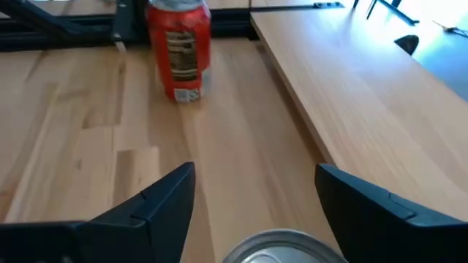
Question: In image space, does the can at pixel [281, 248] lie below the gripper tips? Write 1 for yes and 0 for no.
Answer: 1.

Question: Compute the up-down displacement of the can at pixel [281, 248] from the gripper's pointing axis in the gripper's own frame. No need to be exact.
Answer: 108 mm down.

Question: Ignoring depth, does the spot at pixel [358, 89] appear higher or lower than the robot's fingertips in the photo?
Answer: Higher.

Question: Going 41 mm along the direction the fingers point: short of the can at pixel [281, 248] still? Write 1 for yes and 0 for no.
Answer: 1

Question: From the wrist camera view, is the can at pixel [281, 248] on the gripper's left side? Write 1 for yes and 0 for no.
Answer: 0

